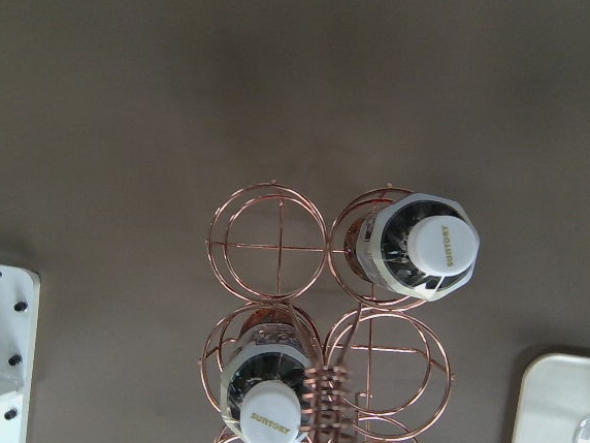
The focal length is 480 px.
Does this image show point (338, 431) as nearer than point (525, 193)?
Yes

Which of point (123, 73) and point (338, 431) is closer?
point (338, 431)

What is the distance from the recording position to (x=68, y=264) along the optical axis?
507 millimetres

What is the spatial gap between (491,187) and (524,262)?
82mm

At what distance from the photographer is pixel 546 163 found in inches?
19.03

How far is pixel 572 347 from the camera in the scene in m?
0.485

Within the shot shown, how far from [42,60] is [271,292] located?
13.56 inches

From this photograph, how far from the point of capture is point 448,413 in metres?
0.491

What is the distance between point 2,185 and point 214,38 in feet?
0.900

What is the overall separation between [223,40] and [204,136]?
0.100 meters

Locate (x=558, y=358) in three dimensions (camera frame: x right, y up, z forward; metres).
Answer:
(0.259, -0.135, 0.474)

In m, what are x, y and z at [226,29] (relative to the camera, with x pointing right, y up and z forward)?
(-0.070, 0.197, 0.493)

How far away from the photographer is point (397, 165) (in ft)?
1.604

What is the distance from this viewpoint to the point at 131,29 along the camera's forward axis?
0.498m

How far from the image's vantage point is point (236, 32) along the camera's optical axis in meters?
0.492

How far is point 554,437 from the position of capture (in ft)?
1.554

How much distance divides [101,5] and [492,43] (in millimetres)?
401

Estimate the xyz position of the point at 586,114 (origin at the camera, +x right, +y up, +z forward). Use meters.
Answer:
(0.289, 0.107, 0.482)

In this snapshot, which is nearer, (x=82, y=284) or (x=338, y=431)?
(x=338, y=431)

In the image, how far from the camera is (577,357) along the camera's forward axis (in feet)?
1.556

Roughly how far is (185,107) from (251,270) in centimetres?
18.2
